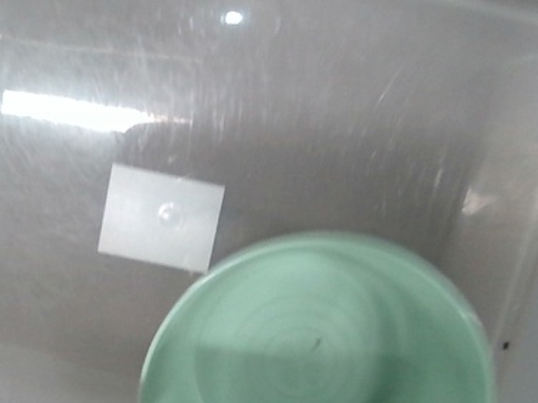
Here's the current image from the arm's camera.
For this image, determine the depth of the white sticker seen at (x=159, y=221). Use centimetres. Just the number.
22.5

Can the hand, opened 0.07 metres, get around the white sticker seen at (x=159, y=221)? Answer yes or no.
yes

